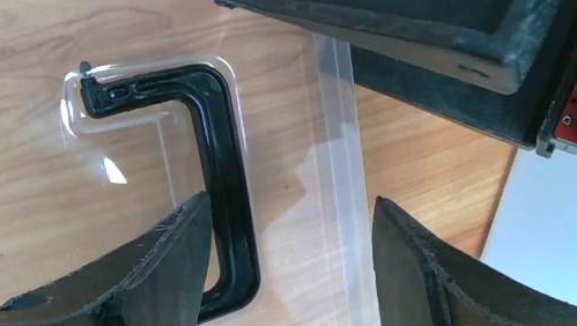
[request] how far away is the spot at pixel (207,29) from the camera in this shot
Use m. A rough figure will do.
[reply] 0.16 metres
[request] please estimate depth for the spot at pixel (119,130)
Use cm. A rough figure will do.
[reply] 15 centimetres
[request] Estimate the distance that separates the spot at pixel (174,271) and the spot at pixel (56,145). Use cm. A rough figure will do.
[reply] 7 centimetres
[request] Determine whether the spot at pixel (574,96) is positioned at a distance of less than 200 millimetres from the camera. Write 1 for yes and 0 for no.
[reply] 1
